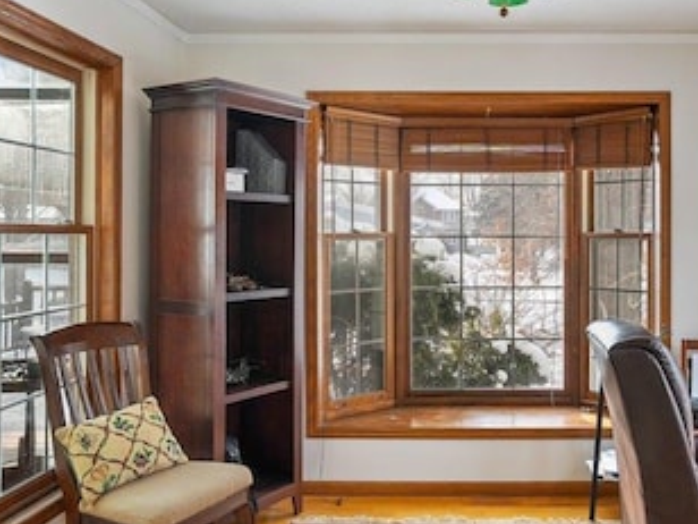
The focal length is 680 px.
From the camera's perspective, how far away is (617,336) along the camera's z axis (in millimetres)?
1857

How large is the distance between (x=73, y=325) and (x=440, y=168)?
2034mm

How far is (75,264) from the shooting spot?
3170 millimetres

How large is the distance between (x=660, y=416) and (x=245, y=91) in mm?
2259

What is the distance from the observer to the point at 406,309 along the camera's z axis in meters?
4.02

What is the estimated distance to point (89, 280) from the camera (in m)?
3.18

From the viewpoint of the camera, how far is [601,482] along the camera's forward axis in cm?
334

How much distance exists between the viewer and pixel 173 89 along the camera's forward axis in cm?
322

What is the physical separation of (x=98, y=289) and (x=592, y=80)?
257cm

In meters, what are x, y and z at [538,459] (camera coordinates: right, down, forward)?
(1.01, 1.04, 3.45)

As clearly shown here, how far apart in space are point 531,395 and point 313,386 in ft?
4.17

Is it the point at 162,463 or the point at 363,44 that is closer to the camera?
the point at 162,463

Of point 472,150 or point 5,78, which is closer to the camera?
point 5,78

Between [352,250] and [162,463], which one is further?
[352,250]

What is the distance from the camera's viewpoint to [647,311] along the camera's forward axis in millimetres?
3461

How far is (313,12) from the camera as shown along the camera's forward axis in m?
3.34

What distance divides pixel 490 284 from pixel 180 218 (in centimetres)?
176

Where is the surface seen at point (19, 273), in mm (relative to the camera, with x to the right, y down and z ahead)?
(-1204, 41, 2852)

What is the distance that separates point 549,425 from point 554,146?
5.19 feet

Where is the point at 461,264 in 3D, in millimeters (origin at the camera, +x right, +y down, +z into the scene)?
(686, 13, 3978)

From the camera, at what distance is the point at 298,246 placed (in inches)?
138
